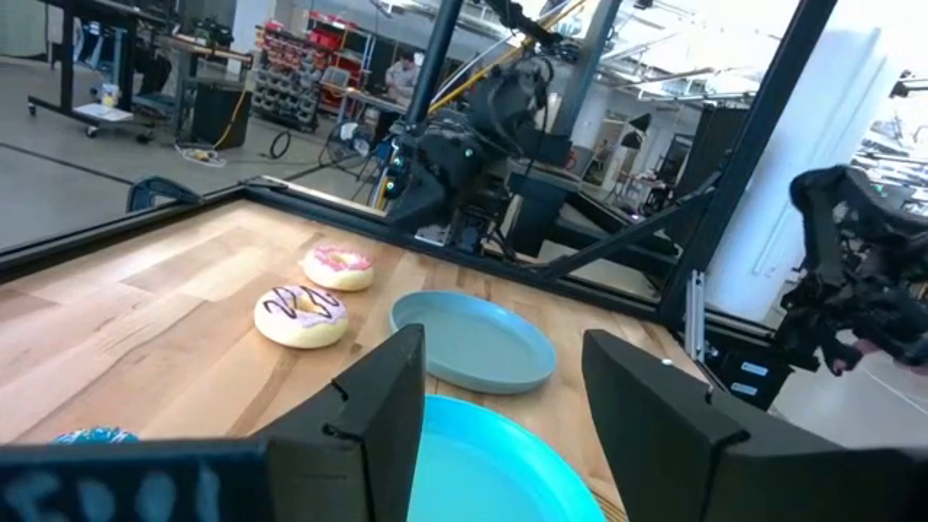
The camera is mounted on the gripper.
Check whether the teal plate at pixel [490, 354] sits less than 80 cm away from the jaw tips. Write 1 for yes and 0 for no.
1
